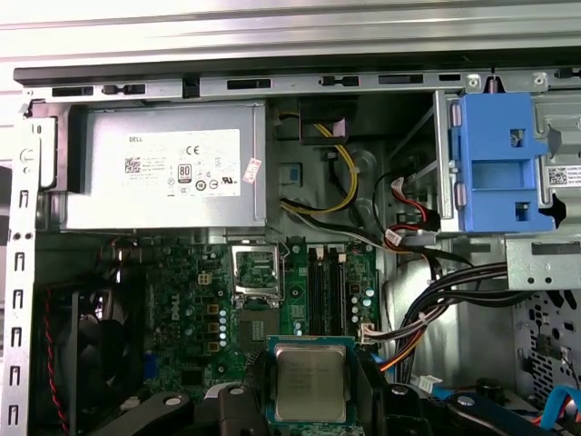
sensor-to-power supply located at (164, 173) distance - 22.7 centimeters.
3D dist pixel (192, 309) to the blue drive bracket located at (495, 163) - 29.3 centimeters.
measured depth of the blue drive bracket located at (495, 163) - 21.1 centimeters.
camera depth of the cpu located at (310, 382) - 14.7 centimeters.
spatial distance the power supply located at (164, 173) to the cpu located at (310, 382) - 15.4 centimeters.
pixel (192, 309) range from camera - 36.1 centimeters.
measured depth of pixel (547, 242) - 20.9 centimeters.
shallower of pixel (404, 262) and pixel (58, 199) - Pixel (58, 199).
